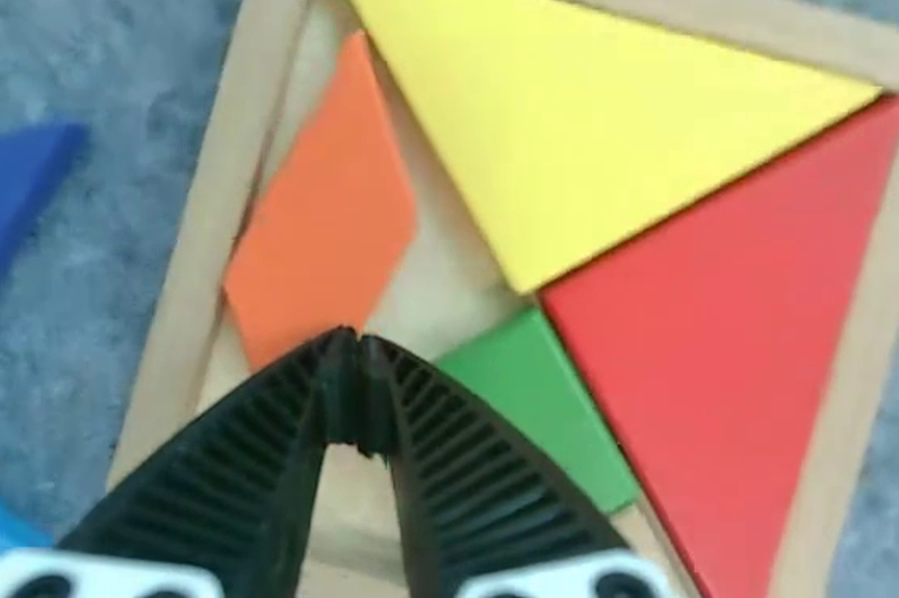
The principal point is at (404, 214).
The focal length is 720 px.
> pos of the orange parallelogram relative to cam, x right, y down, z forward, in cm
[-1.4, 0.1, 12.5]
